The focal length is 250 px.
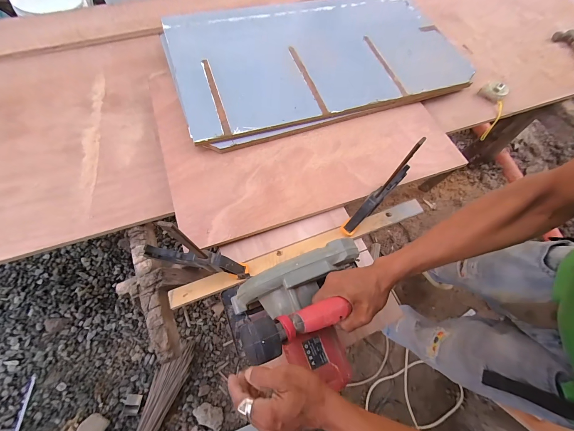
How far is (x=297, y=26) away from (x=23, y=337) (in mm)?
1473

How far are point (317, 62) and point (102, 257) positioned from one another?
1.220 metres

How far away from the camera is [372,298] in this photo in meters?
0.361

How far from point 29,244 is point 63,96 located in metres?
0.453

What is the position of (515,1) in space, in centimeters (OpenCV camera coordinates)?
(82.9, -77.9, 92.1)

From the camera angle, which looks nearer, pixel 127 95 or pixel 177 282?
pixel 177 282

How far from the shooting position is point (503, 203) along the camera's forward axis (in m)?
0.328

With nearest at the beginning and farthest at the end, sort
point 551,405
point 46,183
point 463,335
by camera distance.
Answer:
1. point 551,405
2. point 463,335
3. point 46,183

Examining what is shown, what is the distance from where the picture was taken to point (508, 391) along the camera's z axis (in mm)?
450

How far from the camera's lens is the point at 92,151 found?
2.166 ft

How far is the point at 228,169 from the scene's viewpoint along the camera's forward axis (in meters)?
0.616

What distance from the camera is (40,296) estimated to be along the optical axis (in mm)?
984

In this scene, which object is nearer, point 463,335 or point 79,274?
point 463,335

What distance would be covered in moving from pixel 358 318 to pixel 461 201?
127.1 cm

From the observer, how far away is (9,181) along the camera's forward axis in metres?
0.613

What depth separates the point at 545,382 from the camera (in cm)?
39.5

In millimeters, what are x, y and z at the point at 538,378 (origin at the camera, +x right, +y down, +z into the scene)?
(400, 259, 404)

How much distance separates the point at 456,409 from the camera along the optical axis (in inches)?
38.58

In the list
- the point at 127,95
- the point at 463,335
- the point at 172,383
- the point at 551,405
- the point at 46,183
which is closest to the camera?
the point at 551,405

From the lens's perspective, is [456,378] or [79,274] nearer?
[456,378]

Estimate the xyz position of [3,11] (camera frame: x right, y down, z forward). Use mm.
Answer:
(-1631, -1177, 1460)

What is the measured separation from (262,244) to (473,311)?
3.582 ft

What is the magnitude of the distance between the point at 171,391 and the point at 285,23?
4.319ft
